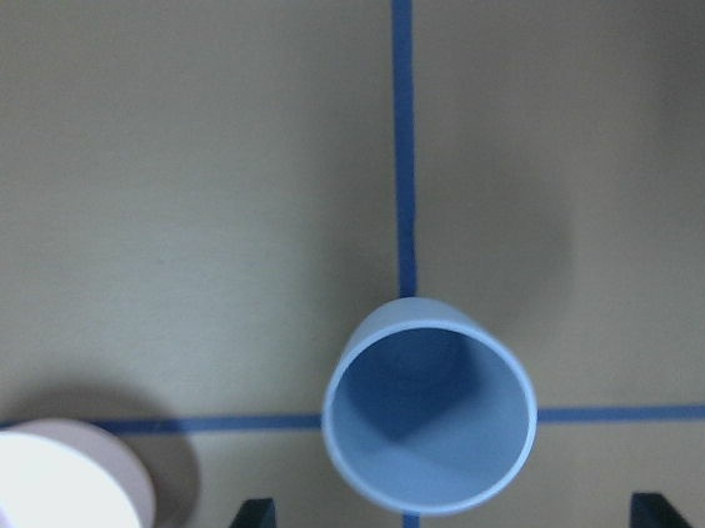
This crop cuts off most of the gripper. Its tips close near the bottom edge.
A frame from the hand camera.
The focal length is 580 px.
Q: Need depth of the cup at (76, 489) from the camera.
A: 32.2 cm
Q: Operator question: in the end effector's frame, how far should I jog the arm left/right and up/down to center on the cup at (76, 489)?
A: left by 19.6 cm and down by 6.6 cm
